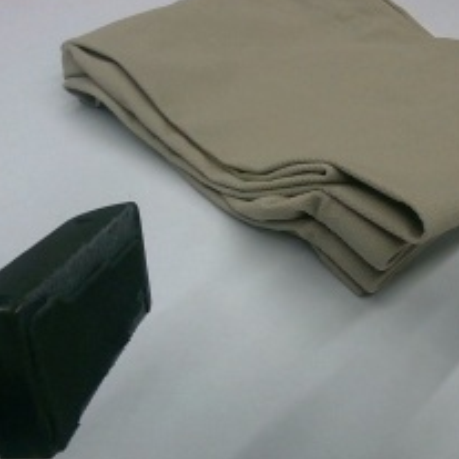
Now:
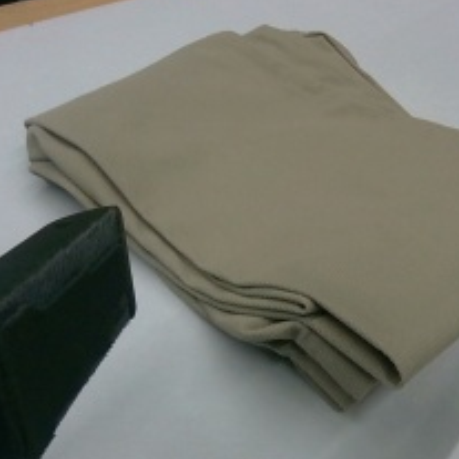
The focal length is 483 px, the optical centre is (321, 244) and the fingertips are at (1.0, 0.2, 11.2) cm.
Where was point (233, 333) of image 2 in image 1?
[254, 217]
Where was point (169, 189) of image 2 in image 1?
[197, 98]
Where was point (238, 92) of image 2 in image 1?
[269, 20]
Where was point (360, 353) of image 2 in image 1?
[382, 213]
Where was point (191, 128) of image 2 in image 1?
[221, 49]
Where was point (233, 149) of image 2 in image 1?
[262, 67]
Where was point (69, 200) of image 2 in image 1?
[102, 112]
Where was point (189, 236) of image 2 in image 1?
[214, 136]
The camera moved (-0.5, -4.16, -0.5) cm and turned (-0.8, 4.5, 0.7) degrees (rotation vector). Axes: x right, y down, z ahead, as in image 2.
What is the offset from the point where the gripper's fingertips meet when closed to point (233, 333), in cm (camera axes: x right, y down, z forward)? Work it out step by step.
In image 1: (254, 217)
Lens distortion: small
Without the rotation = (254, 217) rotated by (0.8, -4.5, -0.7) degrees = (214, 211)
Parallax in y = 211 - 333 = -122 px
Pixels from centre = 211 - 244 = -33 px
Depth = (focal length · move down - pixels from centre · move ahead) / parallax = (483 · (-4.16) - (-33) · (-0.5)) / (-122) = (-2009.28 - 16.5) / (-122) = -2025.78 / (-122) = 16.6 cm
Right of the camera = (x - centre x) · depth / focal length = (233 - 321) · 16.6 / 483 = -3.0 cm
Down from the camera = (y - centre y) · depth / focal length = (333 - 244) · 16.6 / 483 = 3.1 cm
Offset = (right, down, depth) - fingertips = (-3.0, 3.1, 16.6) - (1.0, 0.2, 11.2) = (-4.0, 2.9, 5.4) cm
Between the fingers? no
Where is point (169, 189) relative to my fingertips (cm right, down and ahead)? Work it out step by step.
In image 1: (197, 98)
Lens distortion: small
Without the rotation = (197, 98) rotated by (0.8, -4.5, -0.7) degrees = (153, 89)
Parallax in y = 89 - 189 = -100 px
Pixels from centre = 89 - 244 = -155 px
Depth = (focal length · move down - pixels from centre · move ahead) / parallax = (483 · (-4.16) - (-155) · (-0.5)) / (-100) = (-2009.28 - 77.5) / (-100) = -2086.78 / (-100) = 20.9 cm
Right of the camera = (x - centre x) · depth / focal length = (169 - 321) · 20.9 / 483 = -6.6 cm
Down from the camera = (y - centre y) · depth / focal length = (189 - 244) · 20.9 / 483 = -2.4 cm
Offset = (right, down, depth) - fingertips = (-6.6, -2.4, 20.9) - (1.0, 0.2, 11.2) = (-7.6, -2.6, 9.7) cm
Between the fingers? no
